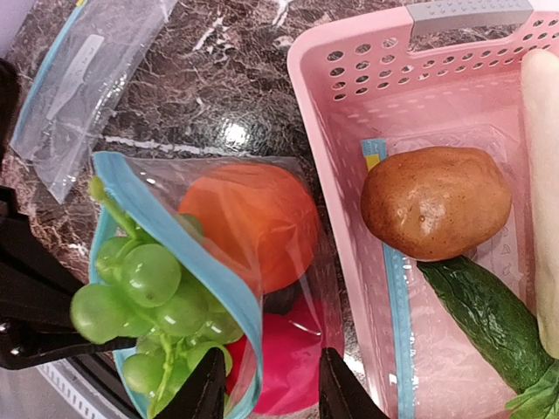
Operator: In this picture, how far from the camera is the spot at pixel 207,277 (inches)?
Robot: Close to 3.5 in.
Operator: Estimate, in the real 3D scene, the distance from the spot at pixel 374,102 to the spot at pixel 207,277. Answer in inches.
Robot: Close to 6.4 in.
Operator: How far is the spot at pixel 433,161 from where the picture was taken (inches)?
Robot: Roughly 5.4 in from the viewpoint.
Operator: Determine whether the spot at pixel 374,102 is positioned at a distance of less than 4.1 in from the camera. Yes or no?
Robot: no
